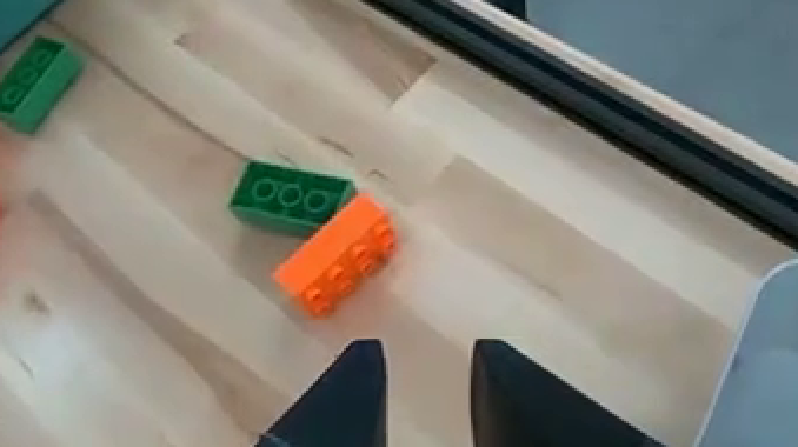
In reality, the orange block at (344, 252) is 35 millimeters wide.
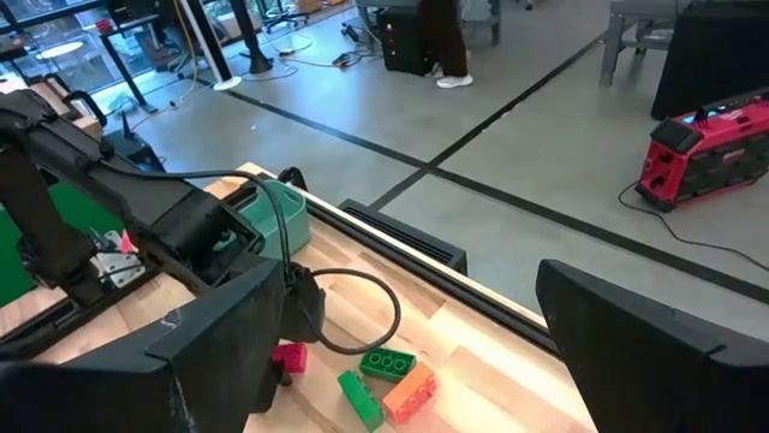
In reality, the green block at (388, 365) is 36 millimeters wide.
